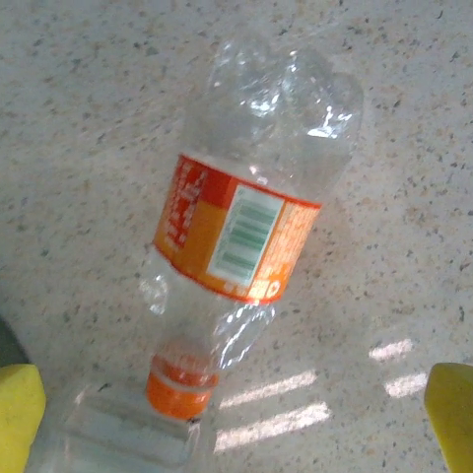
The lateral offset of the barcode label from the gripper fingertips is 0.8 cm to the right.
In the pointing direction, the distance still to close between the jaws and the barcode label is 5.1 cm.
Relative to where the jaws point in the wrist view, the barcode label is 2.5 cm up.
